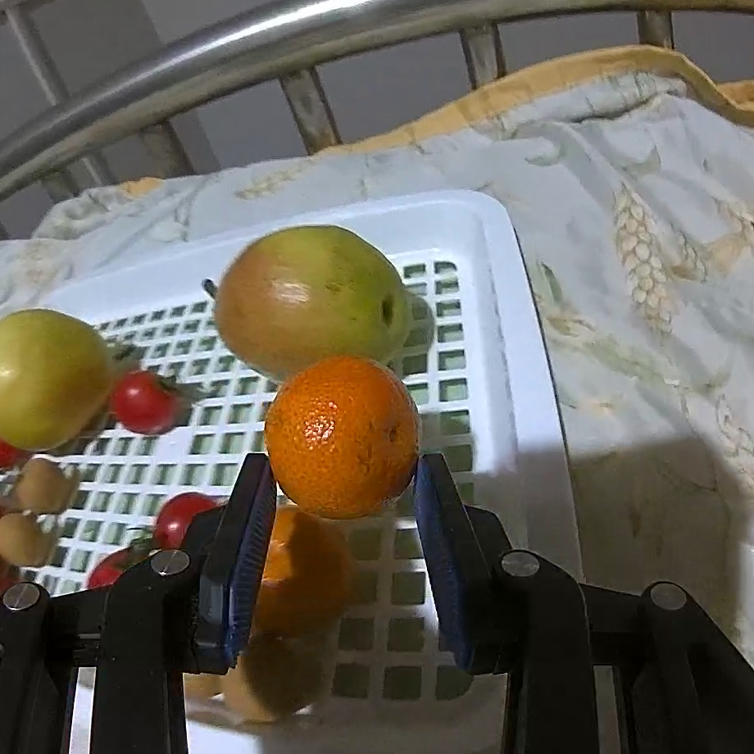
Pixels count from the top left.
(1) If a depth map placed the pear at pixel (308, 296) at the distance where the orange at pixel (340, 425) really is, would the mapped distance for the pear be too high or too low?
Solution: Too low.
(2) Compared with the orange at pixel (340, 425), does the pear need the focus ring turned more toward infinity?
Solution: Yes.
